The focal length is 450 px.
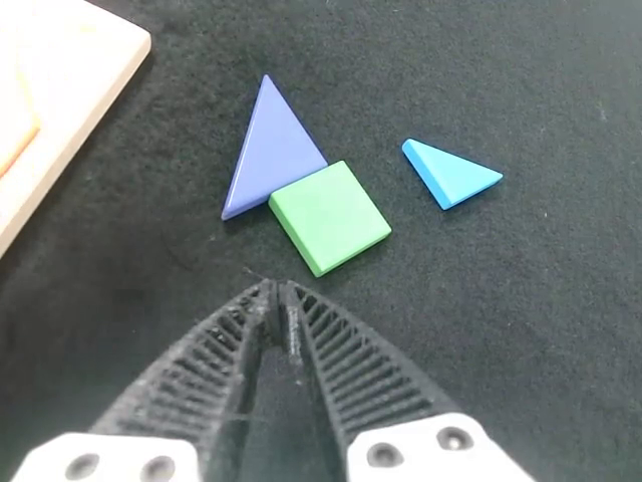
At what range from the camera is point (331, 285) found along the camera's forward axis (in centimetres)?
17.2

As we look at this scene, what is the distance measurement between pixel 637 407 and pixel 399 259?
0.388ft

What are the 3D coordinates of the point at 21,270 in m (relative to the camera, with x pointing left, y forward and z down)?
(0.093, 0.146, 0.012)

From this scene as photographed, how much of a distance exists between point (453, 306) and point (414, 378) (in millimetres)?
96

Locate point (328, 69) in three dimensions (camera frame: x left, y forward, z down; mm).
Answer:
(-6, 209, -75)

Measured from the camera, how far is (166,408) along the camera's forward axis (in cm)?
8.6

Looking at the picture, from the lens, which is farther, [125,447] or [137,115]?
[137,115]

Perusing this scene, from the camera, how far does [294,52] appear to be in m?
0.207

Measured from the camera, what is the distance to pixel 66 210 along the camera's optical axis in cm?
15.6

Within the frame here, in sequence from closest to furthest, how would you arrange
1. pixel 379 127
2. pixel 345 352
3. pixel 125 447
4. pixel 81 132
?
pixel 125 447
pixel 345 352
pixel 81 132
pixel 379 127

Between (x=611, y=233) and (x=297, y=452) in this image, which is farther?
(x=611, y=233)

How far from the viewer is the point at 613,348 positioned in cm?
19.7

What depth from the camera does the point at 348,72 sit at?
212 mm

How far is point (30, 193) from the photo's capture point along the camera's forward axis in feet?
0.497

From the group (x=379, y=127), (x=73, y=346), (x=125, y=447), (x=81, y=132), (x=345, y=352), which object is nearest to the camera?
(x=125, y=447)

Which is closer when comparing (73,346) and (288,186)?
(73,346)

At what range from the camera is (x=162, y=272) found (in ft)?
0.514

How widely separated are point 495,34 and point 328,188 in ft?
0.487

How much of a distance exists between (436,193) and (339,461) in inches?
5.43

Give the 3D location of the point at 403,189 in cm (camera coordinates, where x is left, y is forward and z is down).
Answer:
(-3.8, 19.7, -1.9)

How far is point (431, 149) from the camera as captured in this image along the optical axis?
0.656ft

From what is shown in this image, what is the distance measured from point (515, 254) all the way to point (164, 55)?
0.562 feet

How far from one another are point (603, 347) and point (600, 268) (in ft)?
0.122
